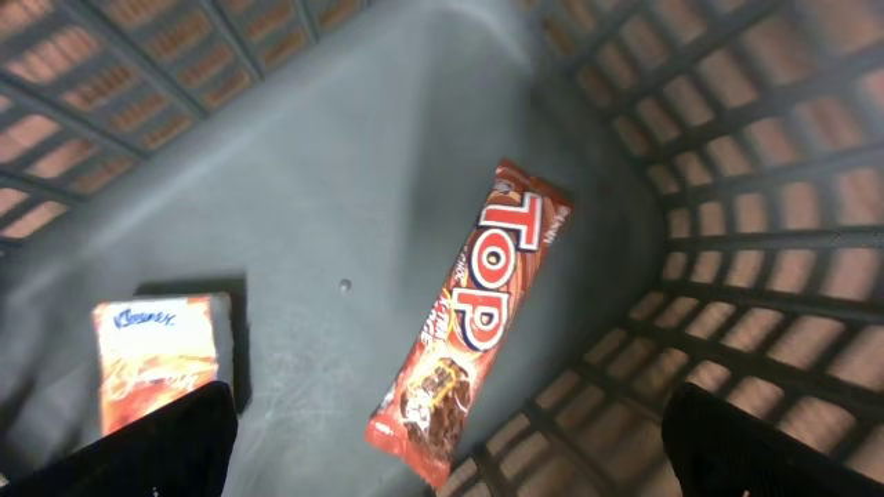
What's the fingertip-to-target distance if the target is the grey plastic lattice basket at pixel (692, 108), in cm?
19.9 cm

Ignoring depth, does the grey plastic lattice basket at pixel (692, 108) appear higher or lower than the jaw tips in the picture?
higher

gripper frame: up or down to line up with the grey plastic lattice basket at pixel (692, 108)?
up

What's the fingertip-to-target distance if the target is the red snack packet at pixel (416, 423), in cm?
15.8 cm

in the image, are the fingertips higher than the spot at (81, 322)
no

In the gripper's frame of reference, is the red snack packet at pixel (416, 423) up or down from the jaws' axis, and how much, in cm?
11.8 cm down

